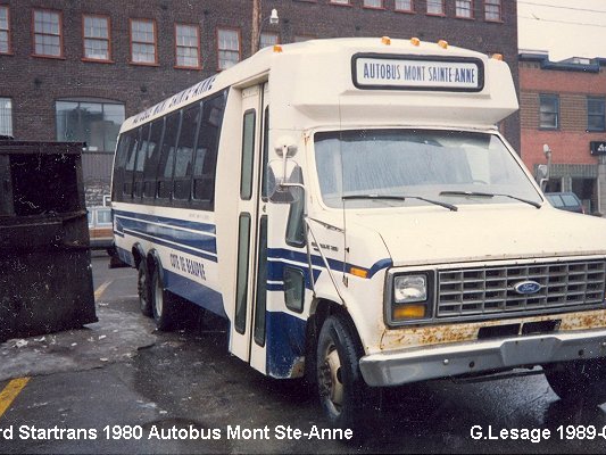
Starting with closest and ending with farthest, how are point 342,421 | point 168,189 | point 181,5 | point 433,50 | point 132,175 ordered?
1. point 342,421
2. point 433,50
3. point 168,189
4. point 132,175
5. point 181,5

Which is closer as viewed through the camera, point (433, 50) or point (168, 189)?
point (433, 50)

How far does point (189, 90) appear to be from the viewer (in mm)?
8533

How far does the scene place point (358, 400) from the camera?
184 inches

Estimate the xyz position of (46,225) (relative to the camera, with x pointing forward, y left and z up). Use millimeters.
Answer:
(8634, 2984, 20)

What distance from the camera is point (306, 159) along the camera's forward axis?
17.9ft

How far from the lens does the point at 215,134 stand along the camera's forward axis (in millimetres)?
7184

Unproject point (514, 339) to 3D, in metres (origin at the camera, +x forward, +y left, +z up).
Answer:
(4.57, -1.31, -0.69)

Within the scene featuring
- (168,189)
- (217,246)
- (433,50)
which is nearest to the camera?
(433,50)

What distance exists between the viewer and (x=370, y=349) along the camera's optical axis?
4464mm

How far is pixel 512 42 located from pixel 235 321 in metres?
33.1

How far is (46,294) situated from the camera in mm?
8736

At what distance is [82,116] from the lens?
29131mm

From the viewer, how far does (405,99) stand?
571 centimetres

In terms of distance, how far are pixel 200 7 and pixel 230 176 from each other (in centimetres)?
2547

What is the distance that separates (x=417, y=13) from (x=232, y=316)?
30.2m

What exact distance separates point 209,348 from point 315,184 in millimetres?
3666

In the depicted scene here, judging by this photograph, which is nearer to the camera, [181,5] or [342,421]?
[342,421]

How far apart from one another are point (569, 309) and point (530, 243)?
0.54 m

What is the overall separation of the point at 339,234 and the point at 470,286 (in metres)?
0.90

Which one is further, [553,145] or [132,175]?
[553,145]

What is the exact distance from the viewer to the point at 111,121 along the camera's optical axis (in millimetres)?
29540

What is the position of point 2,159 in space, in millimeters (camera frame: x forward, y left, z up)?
(8452, 3409, 768)
